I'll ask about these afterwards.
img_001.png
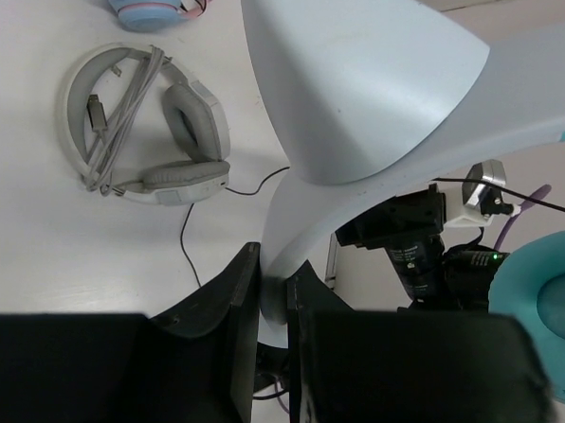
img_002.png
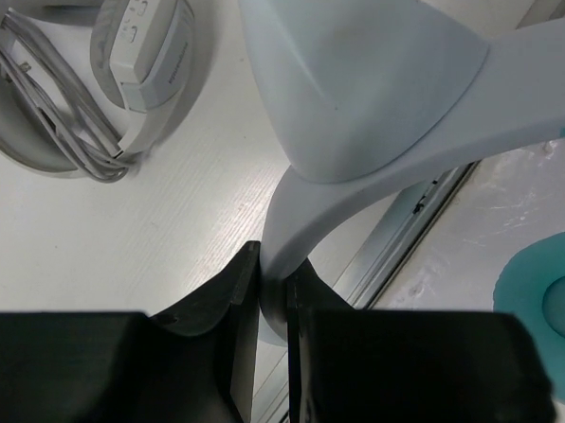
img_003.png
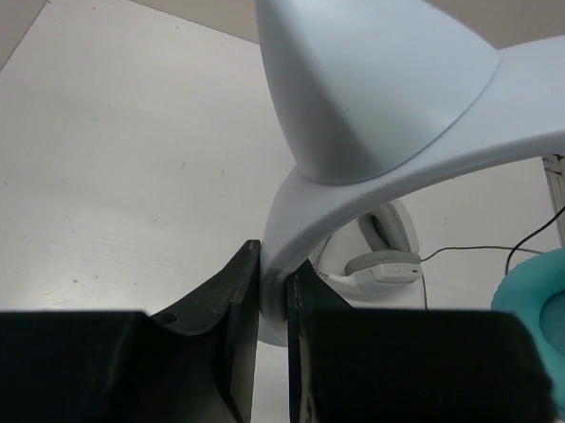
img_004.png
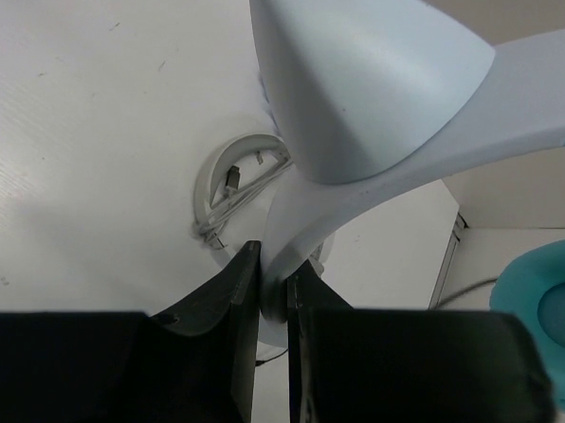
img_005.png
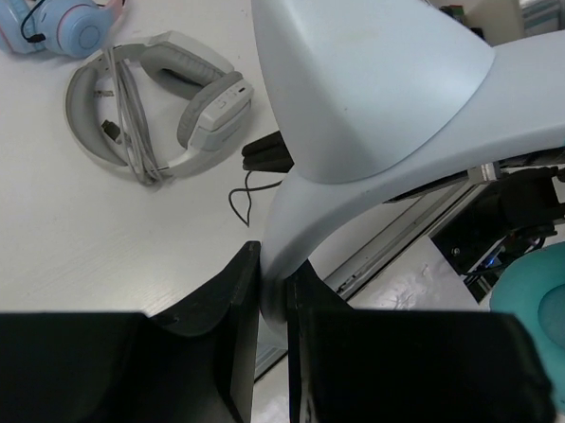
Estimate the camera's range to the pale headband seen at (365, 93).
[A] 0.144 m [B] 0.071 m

[B] 0.071 m

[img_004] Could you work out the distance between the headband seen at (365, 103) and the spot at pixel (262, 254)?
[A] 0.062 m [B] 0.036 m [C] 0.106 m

[A] 0.062 m

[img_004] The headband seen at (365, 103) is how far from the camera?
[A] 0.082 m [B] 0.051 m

[A] 0.082 m

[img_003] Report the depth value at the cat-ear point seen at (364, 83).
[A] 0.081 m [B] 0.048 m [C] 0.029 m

[A] 0.081 m

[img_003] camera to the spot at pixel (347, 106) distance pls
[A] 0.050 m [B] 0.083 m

[B] 0.083 m

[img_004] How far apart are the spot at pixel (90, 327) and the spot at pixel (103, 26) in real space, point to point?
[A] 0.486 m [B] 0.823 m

[A] 0.486 m

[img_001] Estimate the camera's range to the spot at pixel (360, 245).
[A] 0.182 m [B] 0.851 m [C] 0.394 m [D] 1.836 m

[C] 0.394 m

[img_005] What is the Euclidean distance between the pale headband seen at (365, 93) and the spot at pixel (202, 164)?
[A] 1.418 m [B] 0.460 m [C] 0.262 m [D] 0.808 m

[B] 0.460 m

